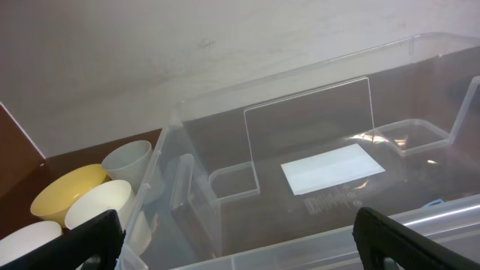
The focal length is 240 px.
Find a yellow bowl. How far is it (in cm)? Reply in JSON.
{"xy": [64, 191], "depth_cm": 42.8}
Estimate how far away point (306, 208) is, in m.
0.299
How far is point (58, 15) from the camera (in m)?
0.514
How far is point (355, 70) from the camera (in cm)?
34.9
